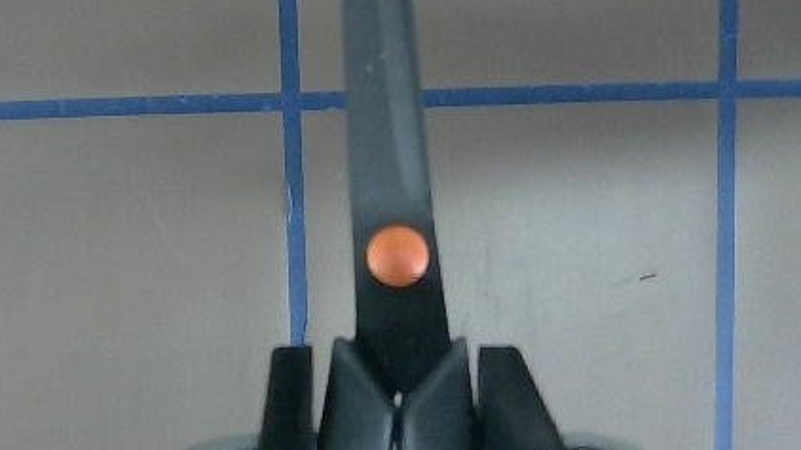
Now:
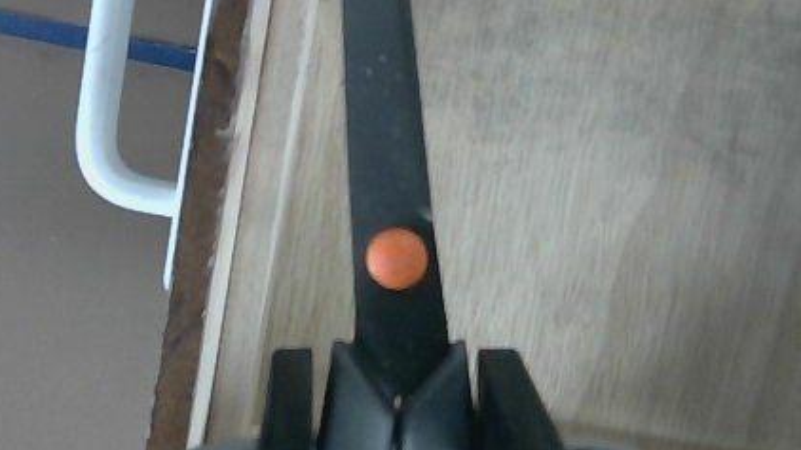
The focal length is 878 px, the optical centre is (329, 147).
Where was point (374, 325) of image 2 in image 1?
moved
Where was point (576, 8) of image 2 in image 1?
out of view
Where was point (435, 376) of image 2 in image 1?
moved
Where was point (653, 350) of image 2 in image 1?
out of view
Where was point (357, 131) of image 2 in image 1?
moved
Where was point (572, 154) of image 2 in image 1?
out of view
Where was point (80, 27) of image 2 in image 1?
out of view
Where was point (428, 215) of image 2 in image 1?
moved
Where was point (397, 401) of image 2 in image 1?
moved
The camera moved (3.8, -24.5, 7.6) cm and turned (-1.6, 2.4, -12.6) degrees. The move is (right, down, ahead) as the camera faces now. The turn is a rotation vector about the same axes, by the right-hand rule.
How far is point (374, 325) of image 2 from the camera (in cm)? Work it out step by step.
Match in image 1: it moved, so can't triangulate
Depth ~ 15.1 cm
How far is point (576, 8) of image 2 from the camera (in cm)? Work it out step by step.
Match in image 1: out of view, so can't triangulate
Depth ~ 25.5 cm
